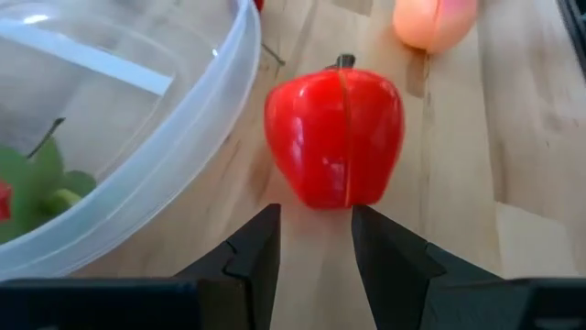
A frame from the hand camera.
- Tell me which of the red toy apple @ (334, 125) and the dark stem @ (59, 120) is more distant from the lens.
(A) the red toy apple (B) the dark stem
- (B) the dark stem
